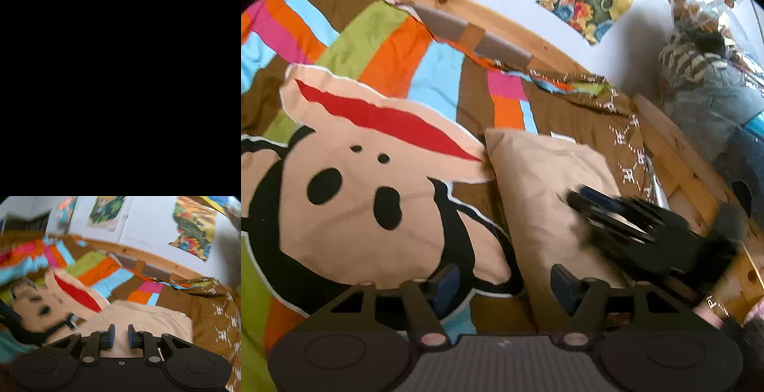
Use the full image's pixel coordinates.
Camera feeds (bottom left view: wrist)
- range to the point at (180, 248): 50.5 cm
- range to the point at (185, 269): 46.9 cm
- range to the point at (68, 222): 74.3 cm
